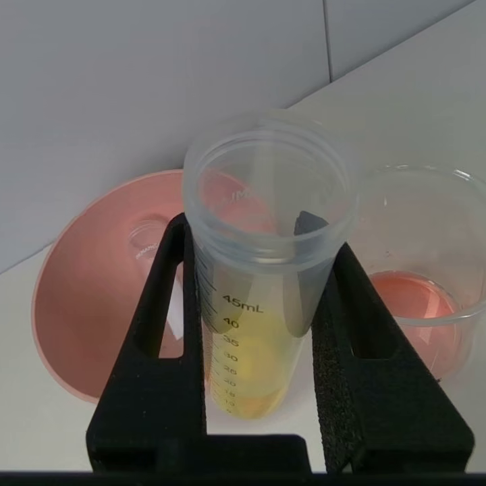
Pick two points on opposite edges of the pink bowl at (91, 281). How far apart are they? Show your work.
Real size ≈ 13.4 cm
Edges: (52, 375), (139, 177)
Apparent size = sqrt((139 - 52)^2 + (375 - 177)^2) = 216 px
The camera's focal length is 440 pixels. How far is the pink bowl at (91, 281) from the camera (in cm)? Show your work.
Depth = focal length * real size / apparent size = 440 * 13.4 / 216 = 27.3 cm
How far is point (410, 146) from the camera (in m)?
0.33
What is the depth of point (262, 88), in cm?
37.1
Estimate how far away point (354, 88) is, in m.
0.38
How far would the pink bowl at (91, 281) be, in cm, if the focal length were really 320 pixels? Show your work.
Depth = focal length * real size / apparent size = 320 * 13.4 / 216 = 19.9 cm
